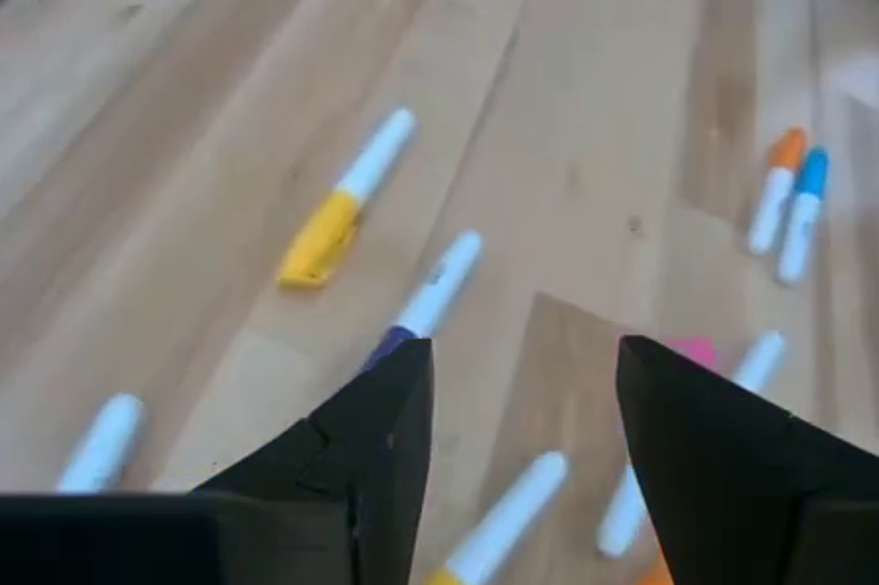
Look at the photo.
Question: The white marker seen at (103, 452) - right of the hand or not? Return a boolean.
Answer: False

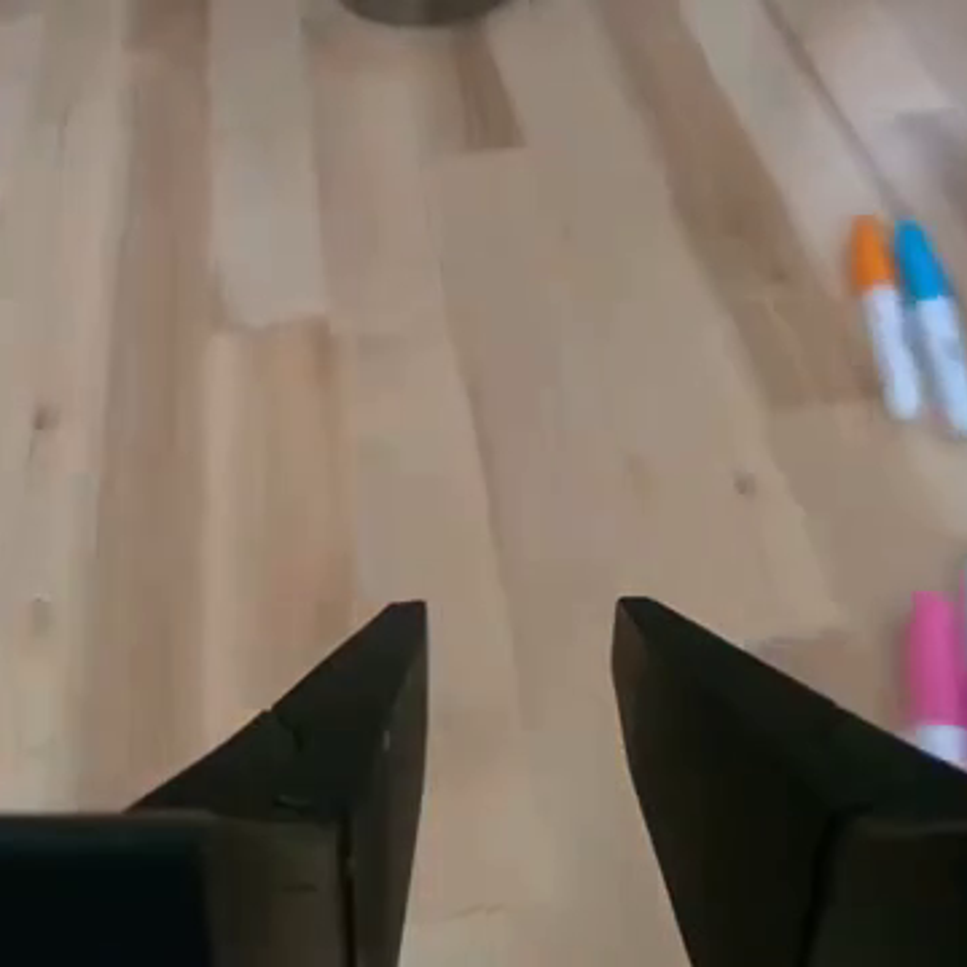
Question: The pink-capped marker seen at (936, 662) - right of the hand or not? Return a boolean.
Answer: True

